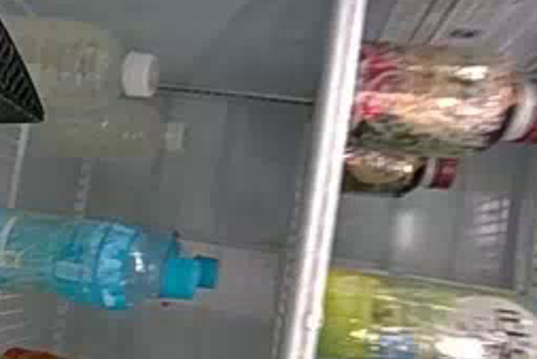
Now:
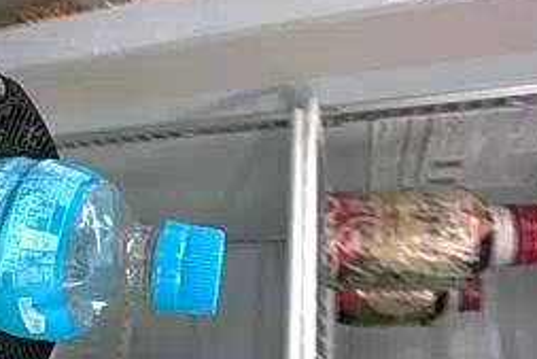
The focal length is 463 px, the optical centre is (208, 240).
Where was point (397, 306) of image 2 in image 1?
[376, 175]
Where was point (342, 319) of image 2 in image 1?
hidden
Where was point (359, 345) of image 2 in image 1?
hidden
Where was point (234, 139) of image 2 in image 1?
out of view
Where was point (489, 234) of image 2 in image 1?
[512, 106]
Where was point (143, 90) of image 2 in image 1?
out of view
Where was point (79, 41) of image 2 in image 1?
out of view
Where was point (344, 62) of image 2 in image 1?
out of view
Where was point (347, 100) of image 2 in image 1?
out of view
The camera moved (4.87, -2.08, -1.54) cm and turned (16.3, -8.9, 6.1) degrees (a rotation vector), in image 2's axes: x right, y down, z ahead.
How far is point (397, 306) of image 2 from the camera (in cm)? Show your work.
Same point in image 1: (376, 175)
Lens distortion: small
Corrected for the turn = (376, 175) rotated by (-16.3, 8.9, -6.1) degrees = (461, 285)
Disparity in x = 461 - 397 = 64 px
Pixels from centre = 461 - 208 = 253 px
Depth = (focal length × move right - pixels from centre × move ahead) / disparity = (463 × 4.87 - 253 × (-1.54)) / 64 = (2254.81 - (-389.62)) / 64 = 2644.43 / 64 = 41.3 cm
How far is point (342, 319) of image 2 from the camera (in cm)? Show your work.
Same point in image 1: hidden, so can't triangulate
Depth by eye ≈ 42.9 cm
